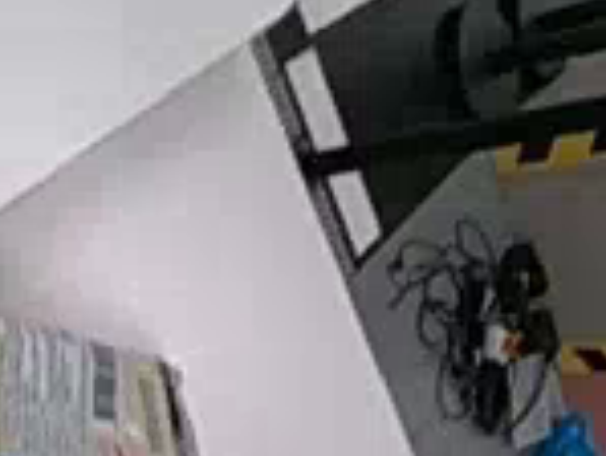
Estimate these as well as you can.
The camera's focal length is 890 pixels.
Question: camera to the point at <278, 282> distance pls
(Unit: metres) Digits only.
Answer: 0.51

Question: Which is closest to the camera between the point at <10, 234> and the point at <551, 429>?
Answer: point at <10, 234>

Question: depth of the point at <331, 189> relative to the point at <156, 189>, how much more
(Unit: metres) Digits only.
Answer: 1.32

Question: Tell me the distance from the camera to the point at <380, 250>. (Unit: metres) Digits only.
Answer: 1.89

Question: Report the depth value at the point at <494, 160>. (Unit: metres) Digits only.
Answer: 2.29

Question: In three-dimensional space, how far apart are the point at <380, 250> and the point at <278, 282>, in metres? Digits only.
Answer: 1.39

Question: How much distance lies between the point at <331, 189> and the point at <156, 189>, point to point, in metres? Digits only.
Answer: 1.33

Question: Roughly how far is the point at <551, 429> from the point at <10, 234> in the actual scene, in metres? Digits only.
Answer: 2.20

